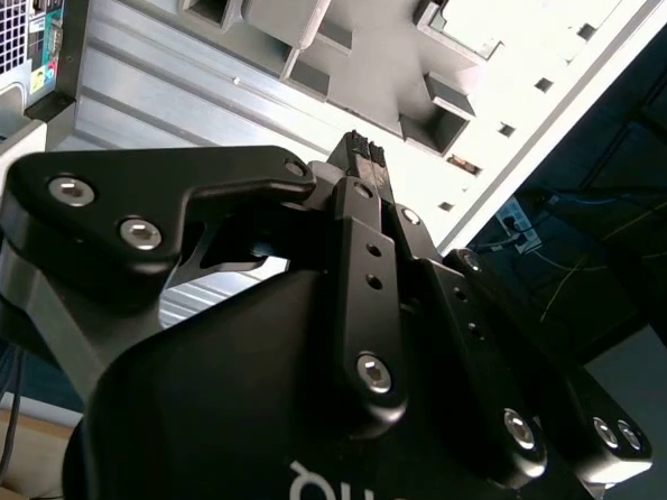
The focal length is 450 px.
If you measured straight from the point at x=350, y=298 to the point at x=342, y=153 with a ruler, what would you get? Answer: Roughly 9.1cm
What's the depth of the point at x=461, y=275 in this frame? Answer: Roughly 11.6cm
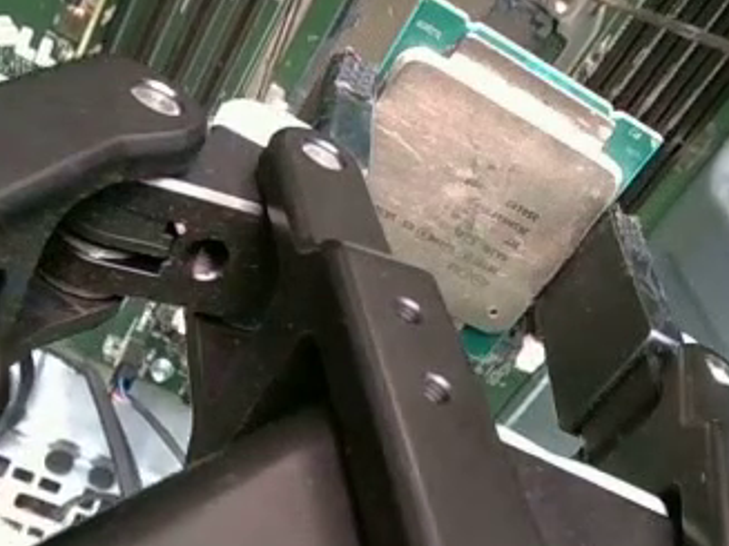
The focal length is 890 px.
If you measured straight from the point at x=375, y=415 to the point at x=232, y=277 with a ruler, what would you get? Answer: Roughly 4.2cm
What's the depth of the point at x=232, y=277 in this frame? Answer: Roughly 11.2cm
